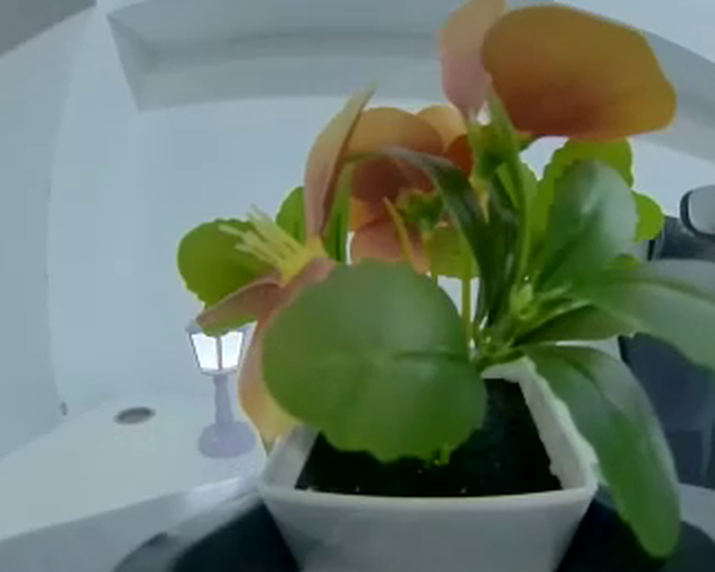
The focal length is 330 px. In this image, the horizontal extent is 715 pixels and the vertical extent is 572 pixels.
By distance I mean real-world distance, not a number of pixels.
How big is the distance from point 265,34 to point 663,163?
35.82 inches

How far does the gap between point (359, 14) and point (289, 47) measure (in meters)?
0.16

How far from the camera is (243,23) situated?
1.879 feet

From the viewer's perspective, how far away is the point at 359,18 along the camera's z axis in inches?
21.79

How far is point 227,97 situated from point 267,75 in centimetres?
9.1

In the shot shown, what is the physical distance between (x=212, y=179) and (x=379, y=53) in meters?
0.41

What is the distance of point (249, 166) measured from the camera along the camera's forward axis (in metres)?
0.63

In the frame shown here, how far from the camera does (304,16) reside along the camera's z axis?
1.819 feet

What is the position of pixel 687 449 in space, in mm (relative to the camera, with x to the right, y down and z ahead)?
(547, 277, 355)

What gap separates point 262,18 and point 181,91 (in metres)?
0.23

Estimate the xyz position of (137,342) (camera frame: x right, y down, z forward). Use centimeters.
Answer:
(-47.8, 11.4, 66.8)

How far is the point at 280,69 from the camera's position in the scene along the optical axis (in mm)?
617

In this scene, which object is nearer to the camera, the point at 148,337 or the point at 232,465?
the point at 232,465

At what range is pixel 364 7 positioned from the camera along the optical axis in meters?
0.52

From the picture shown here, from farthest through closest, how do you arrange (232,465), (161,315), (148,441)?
(161,315) → (148,441) → (232,465)

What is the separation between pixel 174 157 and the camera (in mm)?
647

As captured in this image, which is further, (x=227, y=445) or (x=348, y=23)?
(x=348, y=23)

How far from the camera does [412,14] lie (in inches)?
20.62

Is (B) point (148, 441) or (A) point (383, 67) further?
(A) point (383, 67)

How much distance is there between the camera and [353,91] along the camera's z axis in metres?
0.60

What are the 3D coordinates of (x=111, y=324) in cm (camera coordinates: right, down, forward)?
(-50.5, 7.1, 61.9)

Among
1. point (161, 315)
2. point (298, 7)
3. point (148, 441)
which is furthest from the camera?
point (161, 315)

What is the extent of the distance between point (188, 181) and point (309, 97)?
0.951ft
